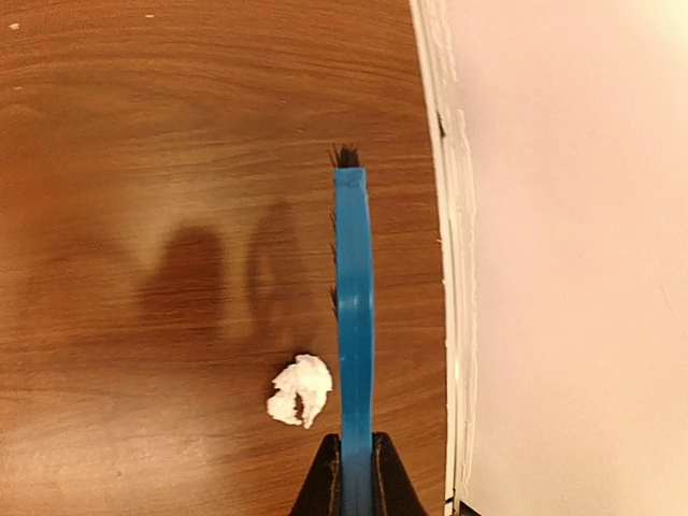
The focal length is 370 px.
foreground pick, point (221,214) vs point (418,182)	point (221,214)
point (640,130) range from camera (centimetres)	17.3
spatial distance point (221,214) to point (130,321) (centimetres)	8.9
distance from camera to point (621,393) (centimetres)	19.3
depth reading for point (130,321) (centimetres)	19.3
